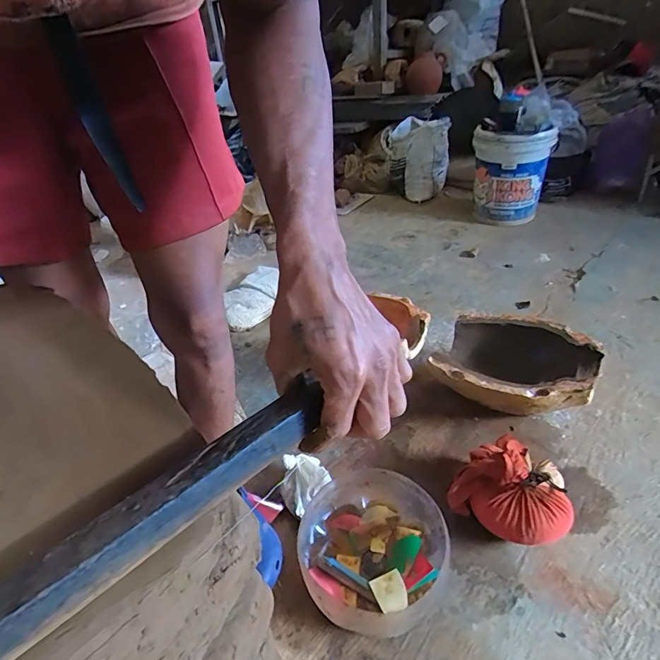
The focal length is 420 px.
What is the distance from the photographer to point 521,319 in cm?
105.8

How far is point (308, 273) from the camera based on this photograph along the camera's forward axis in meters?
0.29

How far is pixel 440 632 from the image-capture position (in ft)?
2.20

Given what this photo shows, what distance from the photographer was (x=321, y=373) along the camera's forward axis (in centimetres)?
28.0

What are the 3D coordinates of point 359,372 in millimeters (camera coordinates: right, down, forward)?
(19, 27, 271)

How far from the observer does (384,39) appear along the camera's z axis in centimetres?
226.6

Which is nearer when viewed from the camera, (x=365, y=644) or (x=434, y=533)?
(x=365, y=644)

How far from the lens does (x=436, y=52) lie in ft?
7.38

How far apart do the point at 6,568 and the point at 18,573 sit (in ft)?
0.05

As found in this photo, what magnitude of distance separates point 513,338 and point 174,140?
0.92 meters

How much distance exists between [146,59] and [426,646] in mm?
858

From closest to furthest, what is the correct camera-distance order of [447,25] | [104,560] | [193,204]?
[104,560]
[193,204]
[447,25]

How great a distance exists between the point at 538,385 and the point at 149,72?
0.83 meters

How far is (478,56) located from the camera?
2.30 m

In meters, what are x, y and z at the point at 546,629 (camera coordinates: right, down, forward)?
(0.338, 0.467, 0.657)

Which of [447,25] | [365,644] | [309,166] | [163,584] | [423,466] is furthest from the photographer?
[447,25]

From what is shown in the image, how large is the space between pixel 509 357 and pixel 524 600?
1.824 feet

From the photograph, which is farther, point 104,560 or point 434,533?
point 434,533

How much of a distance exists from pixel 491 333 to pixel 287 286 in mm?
927

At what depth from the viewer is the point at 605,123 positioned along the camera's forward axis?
1978mm

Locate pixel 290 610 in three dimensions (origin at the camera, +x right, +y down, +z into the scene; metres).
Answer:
(-0.067, 0.477, 0.717)

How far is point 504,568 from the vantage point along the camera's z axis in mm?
733

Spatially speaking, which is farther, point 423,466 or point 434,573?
point 423,466
